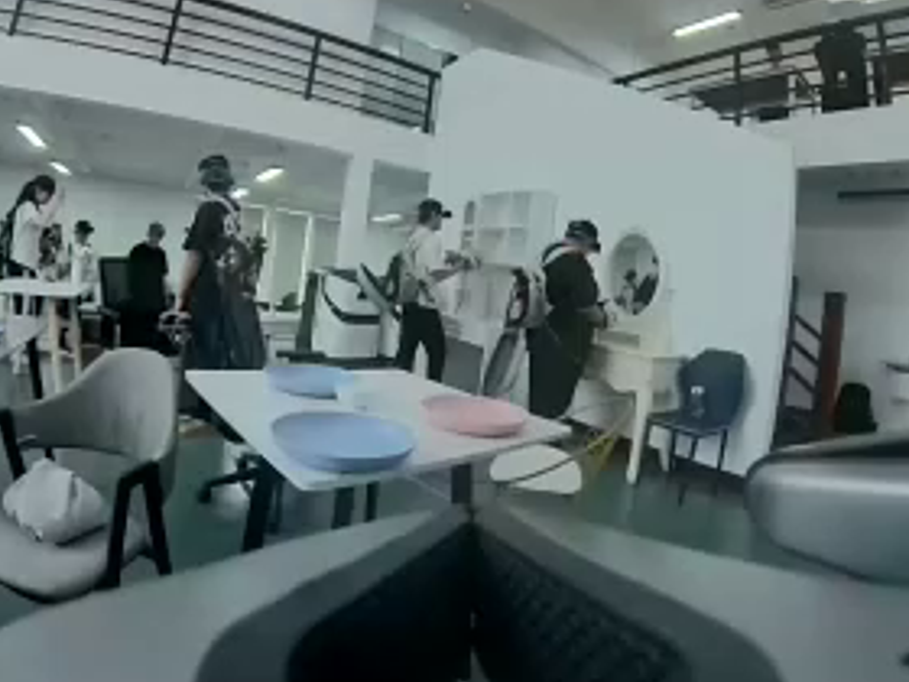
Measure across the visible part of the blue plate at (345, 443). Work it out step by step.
Real size ≈ 23.3 cm
Edges: (275, 434), (411, 451)
Apparent size = sqrt((411 - 275)^2 + (451 - 434)^2) = 137 px
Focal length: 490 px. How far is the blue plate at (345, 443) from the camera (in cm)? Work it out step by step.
Distance from the camera = focal length * real size / apparent size = 490 * 23.3 / 137 = 83.3 cm
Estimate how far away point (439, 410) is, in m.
1.114
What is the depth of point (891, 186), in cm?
363.9
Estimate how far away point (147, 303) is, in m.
2.851
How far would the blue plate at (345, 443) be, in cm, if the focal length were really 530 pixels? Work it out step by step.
Distance from the camera = focal length * real size / apparent size = 530 * 23.3 / 137 = 90.1 cm
